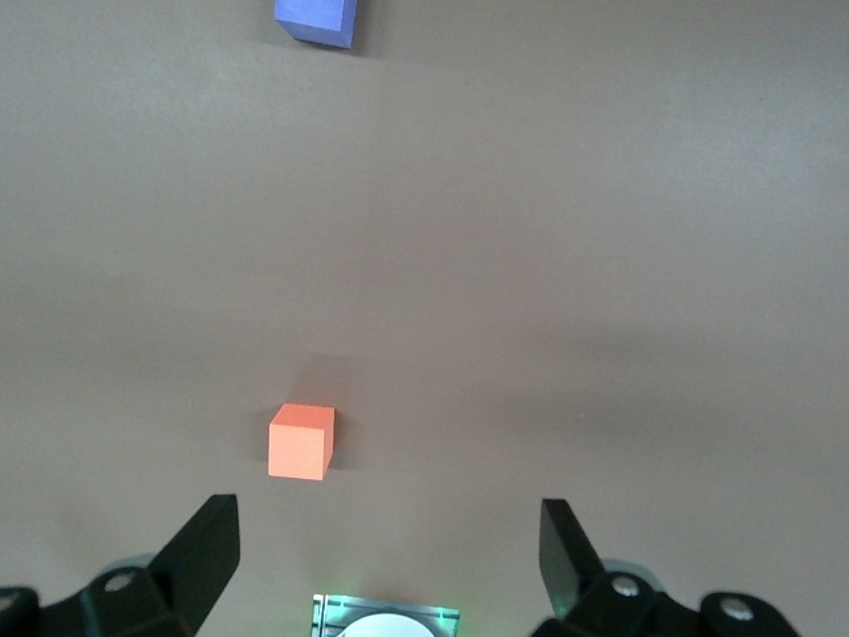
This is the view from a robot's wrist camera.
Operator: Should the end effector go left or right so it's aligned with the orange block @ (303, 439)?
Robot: left
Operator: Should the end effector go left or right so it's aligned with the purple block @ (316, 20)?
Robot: left
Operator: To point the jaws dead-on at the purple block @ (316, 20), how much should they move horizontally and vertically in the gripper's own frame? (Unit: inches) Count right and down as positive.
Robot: -3.3, -11.4
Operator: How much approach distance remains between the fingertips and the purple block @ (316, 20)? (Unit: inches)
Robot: 12.7
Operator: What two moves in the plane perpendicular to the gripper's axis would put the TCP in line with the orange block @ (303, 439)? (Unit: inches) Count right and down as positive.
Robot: -4.8, 4.5
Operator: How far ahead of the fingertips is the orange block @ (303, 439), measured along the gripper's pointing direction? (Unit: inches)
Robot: 15.1
